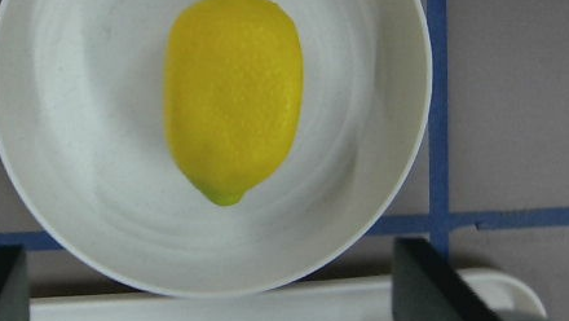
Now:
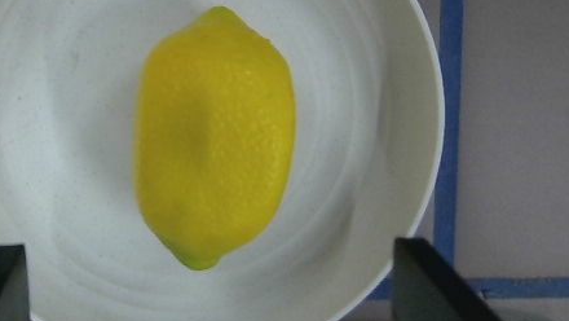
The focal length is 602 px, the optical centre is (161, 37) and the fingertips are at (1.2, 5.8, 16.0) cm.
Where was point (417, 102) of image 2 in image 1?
[408, 55]
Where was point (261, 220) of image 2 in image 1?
[278, 155]
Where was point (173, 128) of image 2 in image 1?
[200, 79]
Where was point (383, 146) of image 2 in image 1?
[380, 97]
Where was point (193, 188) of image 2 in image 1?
[218, 130]
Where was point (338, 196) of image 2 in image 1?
[342, 142]
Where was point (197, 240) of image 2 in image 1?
[223, 176]
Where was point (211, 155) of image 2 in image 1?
[233, 101]
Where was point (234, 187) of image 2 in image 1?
[253, 127]
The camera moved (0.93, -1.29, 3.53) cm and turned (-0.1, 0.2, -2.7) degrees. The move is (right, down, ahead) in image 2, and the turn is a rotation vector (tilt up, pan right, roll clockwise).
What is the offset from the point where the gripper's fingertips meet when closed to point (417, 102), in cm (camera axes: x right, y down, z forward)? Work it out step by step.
Same point in image 1: (408, 55)
Lens distortion: small
Without the rotation = (408, 55) rotated by (0.1, -0.2, 2.7) degrees = (404, 65)
Shift in y = 65 − 102 = -37 px
Pixels from centre = 65 − 37 = 28 px
Depth = (focal length × move down − pixels from centre × move ahead) / shift = (602 × (-1.29) − 28 × 3.53) / (-37) = (-776.58 − 98.84) / (-37) = -875.42 / (-37) = 23.7 cm
Right of the camera = (x − centre x) × depth / focal length = (417 − 161) × 23.7 / 602 = 10.1 cm
Down from the camera = (y − centre y) × depth / focal length = (102 − 37) × 23.7 / 602 = 2.6 cm
From the fingertips = (right, down, depth) − fingertips = (10.1, 2.6, 23.7) − (1.2, 5.8, 16.0) = (8.9, -3.2, 7.7) cm
If I closed now, would that point be between the fingertips? no
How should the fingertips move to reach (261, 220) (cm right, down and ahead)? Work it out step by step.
Same point in image 1: (278, 155)
Lens distortion: small
Without the rotation = (278, 155) rotated by (0.1, -0.2, 2.7) degrees = (270, 159)
Shift in y = 159 − 220 = -61 px
Pixels from centre = 159 − 37 = 122 px
Depth = (focal length × move down − pixels from centre × move ahead) / shift = (602 × (-1.29) − 122 × 3.53) / (-61) = (-776.58 − 430.66) / (-61) = -1207.24 / (-61) = 19.8 cm
Right of the camera = (x − centre x) × depth / focal length = (261 − 161) × 19.8 / 602 = 3.3 cm
Down from the camera = (y − centre y) × depth / focal length = (220 − 37) × 19.8 / 602 = 6.0 cm
From the fingertips = (right, down, depth) − fingertips = (3.3, 6.0, 19.8) − (1.2, 5.8, 16.0) = (2.1, 0.2, 3.8) cm
If I closed now, would that point be between the fingertips? no
